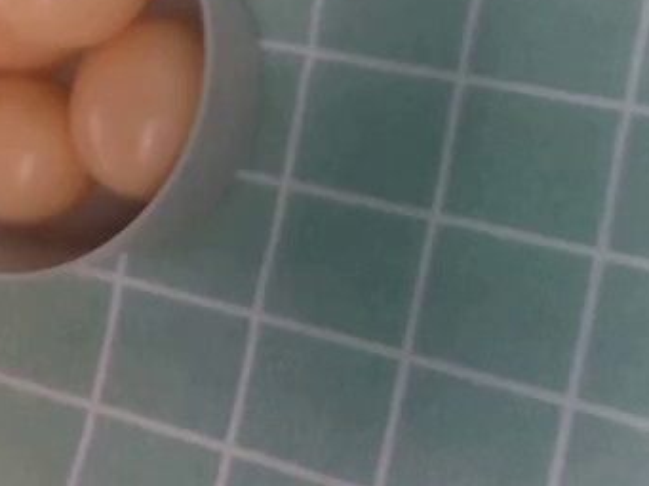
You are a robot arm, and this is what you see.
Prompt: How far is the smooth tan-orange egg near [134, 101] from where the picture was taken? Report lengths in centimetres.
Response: 29.4 centimetres

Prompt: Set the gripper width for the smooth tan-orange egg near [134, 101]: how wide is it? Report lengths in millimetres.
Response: 33 millimetres

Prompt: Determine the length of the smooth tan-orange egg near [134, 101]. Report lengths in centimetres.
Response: 4.8 centimetres

